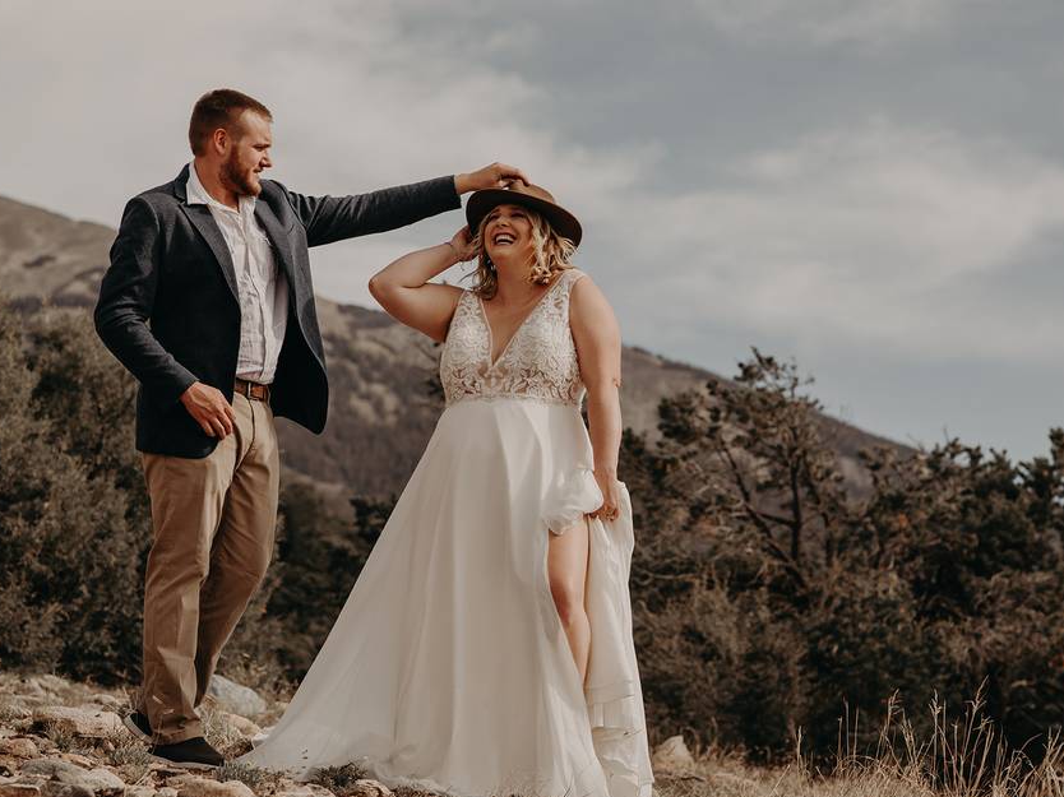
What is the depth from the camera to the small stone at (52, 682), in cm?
884.4
